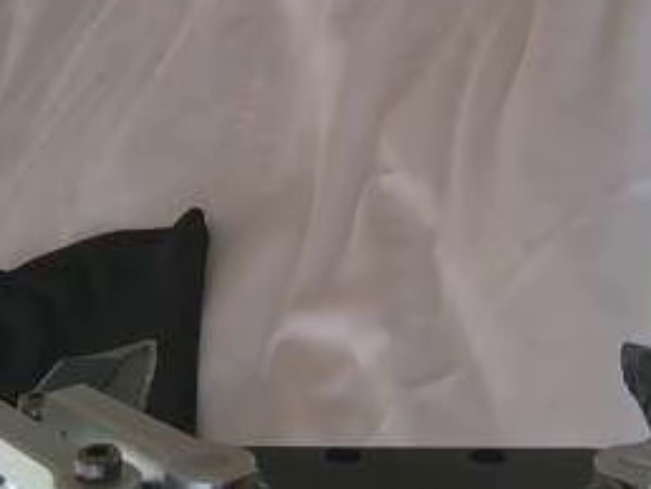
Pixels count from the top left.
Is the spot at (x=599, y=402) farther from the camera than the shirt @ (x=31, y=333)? No.
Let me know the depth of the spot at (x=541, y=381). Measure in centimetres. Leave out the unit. 36.4
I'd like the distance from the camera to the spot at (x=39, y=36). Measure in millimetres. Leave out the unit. 1011
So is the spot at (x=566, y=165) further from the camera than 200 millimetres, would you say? Yes.
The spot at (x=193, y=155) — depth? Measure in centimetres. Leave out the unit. 64.7
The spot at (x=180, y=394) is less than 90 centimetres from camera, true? Yes.
